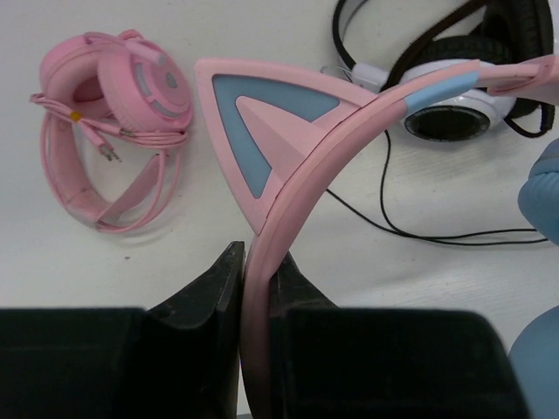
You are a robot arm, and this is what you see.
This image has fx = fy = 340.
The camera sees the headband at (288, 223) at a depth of 10 centimeters.
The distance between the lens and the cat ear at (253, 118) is 10 centimeters.
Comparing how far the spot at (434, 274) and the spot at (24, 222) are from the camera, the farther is the spot at (24, 222).
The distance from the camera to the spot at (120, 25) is 43 centimeters.
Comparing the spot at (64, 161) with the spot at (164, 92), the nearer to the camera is the spot at (164, 92).
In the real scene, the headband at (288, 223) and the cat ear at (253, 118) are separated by 3 centimeters, point to point.
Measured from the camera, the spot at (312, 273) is 37 centimeters away.
